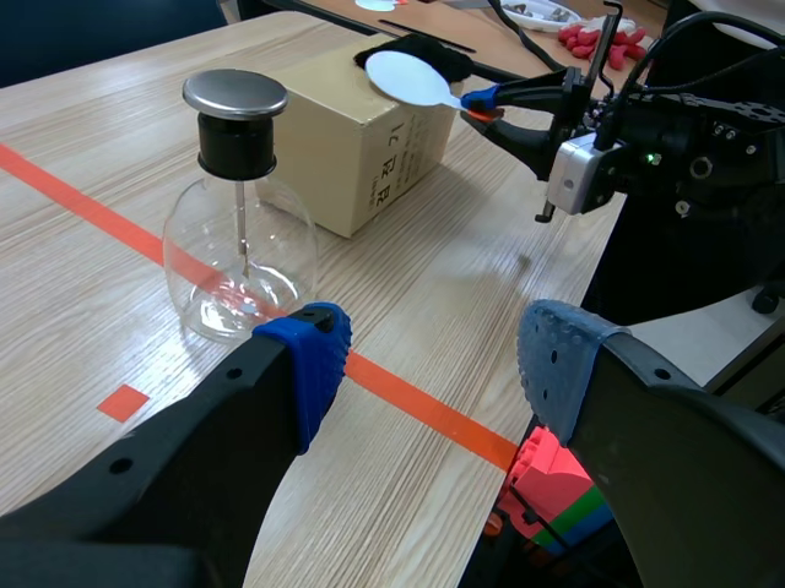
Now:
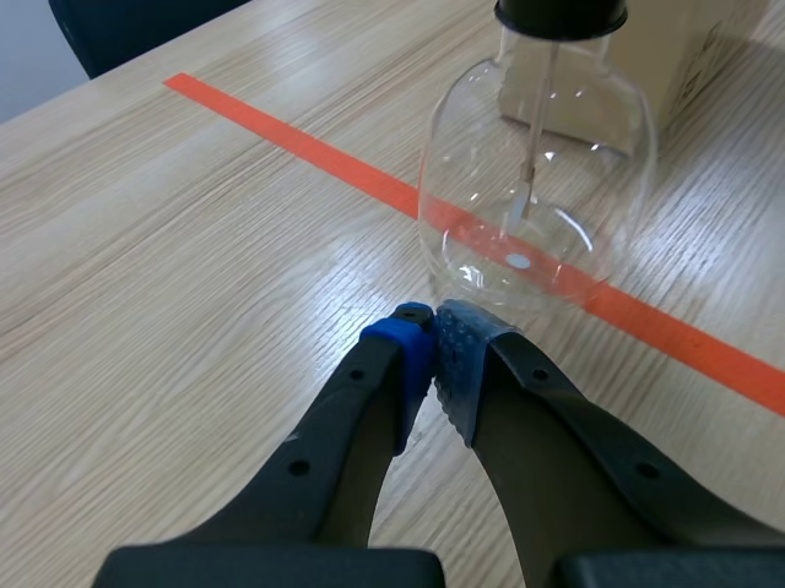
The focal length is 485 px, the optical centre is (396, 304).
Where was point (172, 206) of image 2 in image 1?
out of view
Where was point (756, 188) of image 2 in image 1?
[415, 264]
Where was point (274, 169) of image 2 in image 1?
[62, 229]
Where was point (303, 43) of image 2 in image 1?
[105, 121]
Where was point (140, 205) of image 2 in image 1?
out of view
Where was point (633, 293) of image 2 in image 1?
hidden
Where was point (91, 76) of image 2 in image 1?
out of view
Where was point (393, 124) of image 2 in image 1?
[173, 200]
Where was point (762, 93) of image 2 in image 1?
[435, 203]
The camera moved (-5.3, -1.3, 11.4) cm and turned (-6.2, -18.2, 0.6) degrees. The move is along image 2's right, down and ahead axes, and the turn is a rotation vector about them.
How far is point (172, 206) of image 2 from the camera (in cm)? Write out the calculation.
In image 1: out of view, so can't triangulate
Depth by eye ≈ 29.1 cm
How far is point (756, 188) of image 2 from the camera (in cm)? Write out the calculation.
In image 1: (415, 264)
Lens distortion: small
Corrected for the turn = (415, 264) rotated by (6.2, 18.2, -0.6) degrees = (578, 204)
Parallax in x = 578 - 756 = -178 px
Pixels from centre = 578 - 396 = 182 px
Depth = (focal length × move right - pixels from centre × move ahead) / parallax = (485 × (-5.3) - 182 × 11.4) / (-178) = (-2570.5 - 2074.8) / (-178) = -4645.3 / (-178) = 26.1 cm
